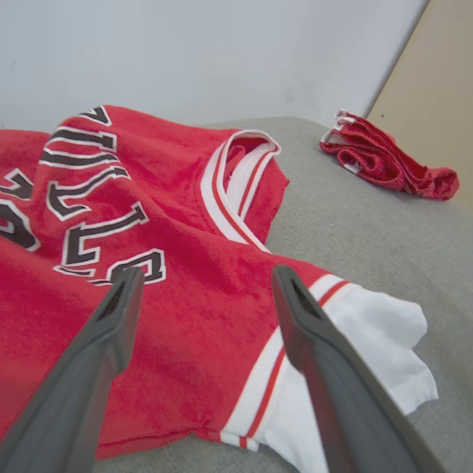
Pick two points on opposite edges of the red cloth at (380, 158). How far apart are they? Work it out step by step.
Real size ≈ 18.9 cm
Edge pixels: (331, 130), (449, 198)
Size in the image = √((449 - 331)² + (198 - 130)²) = 136 px
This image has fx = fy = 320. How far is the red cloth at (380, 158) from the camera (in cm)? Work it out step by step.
Depth = focal length × real size / size in the image = 320 × 18.9 / 136 = 44.5 cm
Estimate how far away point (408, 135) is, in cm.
119.8
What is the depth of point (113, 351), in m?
0.08
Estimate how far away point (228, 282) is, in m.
0.18
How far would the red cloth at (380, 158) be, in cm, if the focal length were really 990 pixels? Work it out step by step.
Depth = focal length × real size / size in the image = 990 × 18.9 / 136 = 137.6 cm
